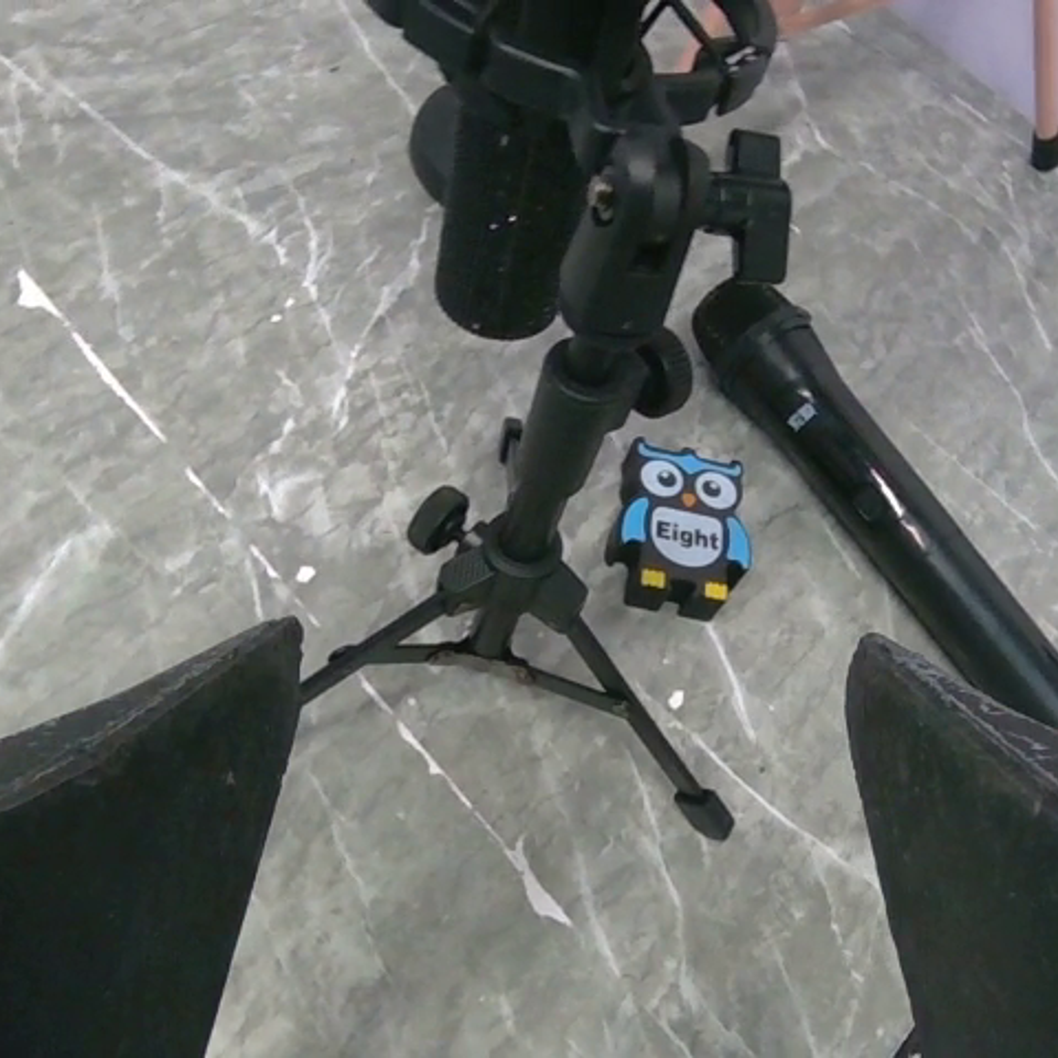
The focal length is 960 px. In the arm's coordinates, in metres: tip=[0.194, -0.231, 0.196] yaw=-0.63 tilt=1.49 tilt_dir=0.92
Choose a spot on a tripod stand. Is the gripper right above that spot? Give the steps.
Tripod stand: pixel (616, 369)
Where the gripper would land: (430, 912)
Offset right in the picture ≈ 0.010 m
Offset up in the picture ≈ 0.076 m
Picture right, in the arm's axes = (cos(yaw), sin(yaw)) = (cos(-0.63), sin(-0.63)) = (0.808, -0.589)
Picture up, in the arm's axes = (-sin(yaw), cos(yaw)) = (0.589, 0.808)
Move = offset right · picture right + offset up · picture up = 0.010 · (0.808, -0.589) + 0.076 · (0.589, 0.808) = (0.053, 0.056) m
Goal = tip + move = (0.194, -0.231) + (0.053, 0.056) = (0.247, -0.175) m
Length of the move = √(0.053² + 0.056²) = 0.077 m
Lined up (within 0.02 m)? 0.077 ≥ 0.02, so no
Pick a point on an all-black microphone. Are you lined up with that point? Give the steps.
All-black microphone: pixel (779, 380)
Where the gripper would land: (430, 912)
Offset right in the picture ≈ 0.118 m
Offset up in the picture ≈ 0.216 m
Picture right, in the arm's axes = (cos(yaw), sin(yaw)) = (cos(-0.63), sin(-0.63)) = (0.808, -0.589)
Picture up, in the arm's axes = (-sin(yaw), cos(yaw)) = (0.589, 0.808)
Move = offset right · picture right + offset up · picture up = 0.118 · (0.808, -0.589) + 0.216 · (0.589, 0.808) = (0.223, 0.105) m
Goal = tip + move = (0.194, -0.231) + (0.223, 0.105) = (0.417, -0.126) m
Length of the move = √(0.223² + 0.105²) = 0.246 m
Lined up (within 0.02 m)? 0.246 ≥ 0.02, so no
